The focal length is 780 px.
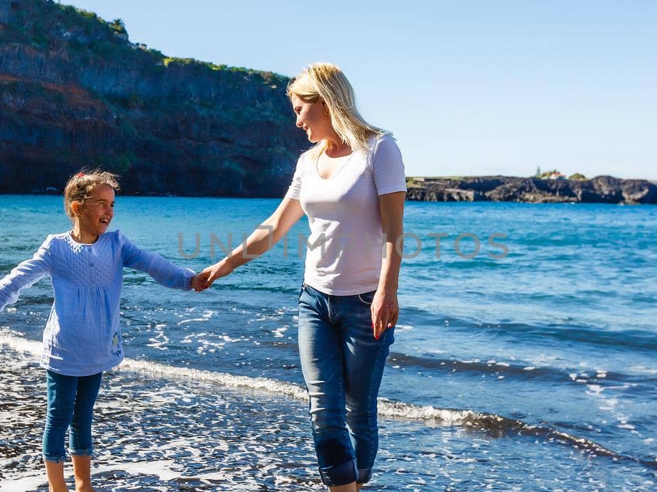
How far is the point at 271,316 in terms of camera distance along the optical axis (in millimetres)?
11778

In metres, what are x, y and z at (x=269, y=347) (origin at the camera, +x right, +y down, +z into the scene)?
(-0.71, 1.22, 9.33)

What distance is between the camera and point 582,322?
12590 millimetres

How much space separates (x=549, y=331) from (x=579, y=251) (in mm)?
23368

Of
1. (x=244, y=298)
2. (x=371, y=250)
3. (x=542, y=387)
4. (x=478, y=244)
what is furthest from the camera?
(x=478, y=244)

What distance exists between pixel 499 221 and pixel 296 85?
63.9m

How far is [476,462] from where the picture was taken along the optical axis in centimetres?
508

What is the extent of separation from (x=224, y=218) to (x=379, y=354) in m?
50.9

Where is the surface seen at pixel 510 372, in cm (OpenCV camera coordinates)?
(197, 137, 841)

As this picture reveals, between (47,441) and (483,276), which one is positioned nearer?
(47,441)

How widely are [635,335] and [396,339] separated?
389 cm

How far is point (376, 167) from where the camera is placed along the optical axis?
3.10 meters

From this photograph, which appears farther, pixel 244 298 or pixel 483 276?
pixel 483 276

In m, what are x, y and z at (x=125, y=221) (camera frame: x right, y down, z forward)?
(-11.61, -1.40, 44.65)

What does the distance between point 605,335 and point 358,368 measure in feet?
29.6

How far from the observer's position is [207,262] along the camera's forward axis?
2455 cm

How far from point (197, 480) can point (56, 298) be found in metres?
1.38

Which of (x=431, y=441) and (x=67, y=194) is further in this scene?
(x=431, y=441)

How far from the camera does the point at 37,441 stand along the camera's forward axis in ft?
16.4

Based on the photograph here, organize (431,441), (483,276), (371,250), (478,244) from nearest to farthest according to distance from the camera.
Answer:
(371,250) < (431,441) < (483,276) < (478,244)

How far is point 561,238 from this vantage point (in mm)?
42954

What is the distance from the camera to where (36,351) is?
823cm

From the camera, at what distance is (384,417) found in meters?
6.20
